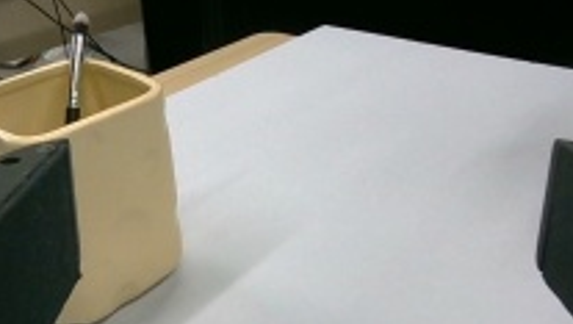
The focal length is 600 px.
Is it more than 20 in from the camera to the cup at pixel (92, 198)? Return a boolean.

False

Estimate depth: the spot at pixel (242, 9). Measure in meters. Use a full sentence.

The z-distance from the camera to the spot at pixel (242, 9) is 1.515 m.

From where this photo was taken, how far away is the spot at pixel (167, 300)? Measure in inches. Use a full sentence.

The estimated depth of the spot at pixel (167, 300) from the camera is 12.4 in.

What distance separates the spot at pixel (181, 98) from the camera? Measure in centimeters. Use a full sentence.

Measured from the camera, the spot at pixel (181, 98) is 55.4 cm away.

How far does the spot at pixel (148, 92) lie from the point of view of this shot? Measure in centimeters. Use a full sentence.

In this image, the depth of the spot at pixel (148, 92) is roughly 28.0 cm.

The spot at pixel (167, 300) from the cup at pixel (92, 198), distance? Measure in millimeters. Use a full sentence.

The actual distance between the spot at pixel (167, 300) and the cup at pixel (92, 198) is close to 81 mm.

